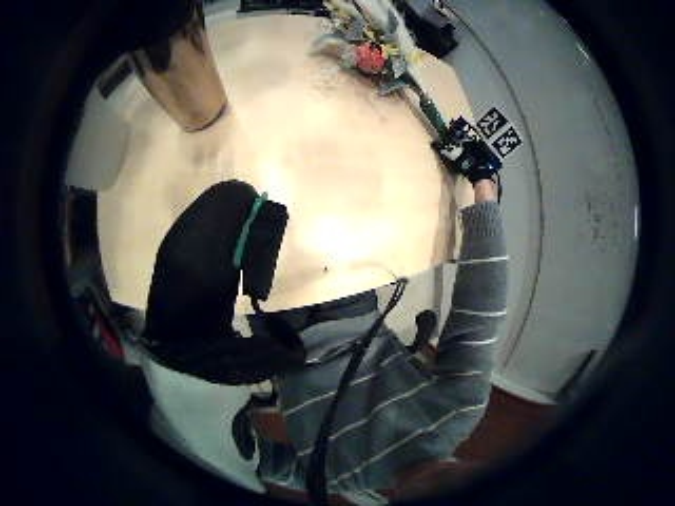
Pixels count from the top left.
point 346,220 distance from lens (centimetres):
27.0
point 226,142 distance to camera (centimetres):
19.5
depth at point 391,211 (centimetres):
30.2
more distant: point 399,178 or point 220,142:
point 399,178
